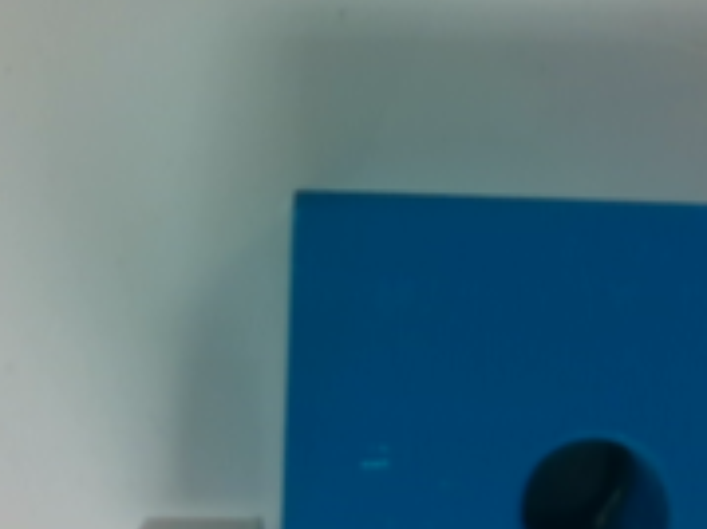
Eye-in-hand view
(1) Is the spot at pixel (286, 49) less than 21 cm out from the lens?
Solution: yes
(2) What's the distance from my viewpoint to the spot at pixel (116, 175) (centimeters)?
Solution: It's roughly 16.6 cm from the lens.
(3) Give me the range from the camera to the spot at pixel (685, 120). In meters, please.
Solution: Looks like 0.168 m.
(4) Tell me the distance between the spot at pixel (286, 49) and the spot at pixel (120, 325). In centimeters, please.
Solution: Around 4.5 cm.
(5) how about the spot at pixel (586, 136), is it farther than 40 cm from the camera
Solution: no
